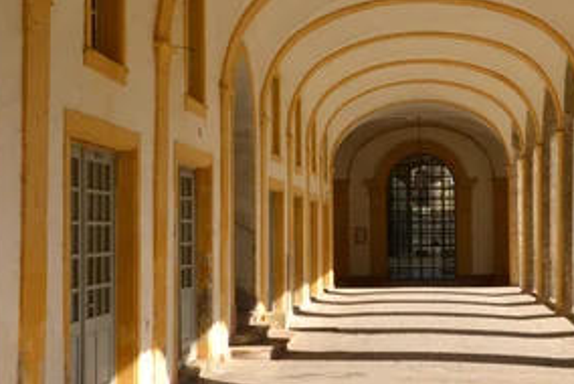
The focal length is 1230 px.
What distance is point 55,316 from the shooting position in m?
7.42

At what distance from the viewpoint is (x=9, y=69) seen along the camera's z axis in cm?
652

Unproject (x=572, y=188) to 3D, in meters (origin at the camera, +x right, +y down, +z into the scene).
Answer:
(4.78, -0.05, 20.23)

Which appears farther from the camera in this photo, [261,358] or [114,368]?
[261,358]

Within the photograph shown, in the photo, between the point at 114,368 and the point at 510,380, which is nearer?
the point at 114,368

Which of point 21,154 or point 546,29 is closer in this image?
point 21,154

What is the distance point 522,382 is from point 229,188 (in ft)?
13.9

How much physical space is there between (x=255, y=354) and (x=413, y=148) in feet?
77.1

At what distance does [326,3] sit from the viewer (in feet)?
55.9

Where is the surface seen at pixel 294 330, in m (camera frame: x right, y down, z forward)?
(0.11, 2.00, 17.89)

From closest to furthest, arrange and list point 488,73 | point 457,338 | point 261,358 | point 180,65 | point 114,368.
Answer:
point 114,368, point 180,65, point 261,358, point 457,338, point 488,73

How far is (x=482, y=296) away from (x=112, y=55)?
1885 cm

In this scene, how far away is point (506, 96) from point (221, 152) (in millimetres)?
14252

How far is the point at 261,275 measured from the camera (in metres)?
16.8

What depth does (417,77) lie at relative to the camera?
27.1 meters

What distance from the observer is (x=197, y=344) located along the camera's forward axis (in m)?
12.7

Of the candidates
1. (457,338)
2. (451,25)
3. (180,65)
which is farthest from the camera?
(451,25)

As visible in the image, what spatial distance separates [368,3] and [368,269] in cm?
2007

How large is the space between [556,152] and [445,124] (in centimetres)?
1505

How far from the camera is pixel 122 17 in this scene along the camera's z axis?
29.8 ft

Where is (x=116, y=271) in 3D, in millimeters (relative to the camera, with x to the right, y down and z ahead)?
(-1275, 599, 9433)

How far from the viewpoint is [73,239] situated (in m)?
8.28

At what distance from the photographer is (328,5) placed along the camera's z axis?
56.6 ft
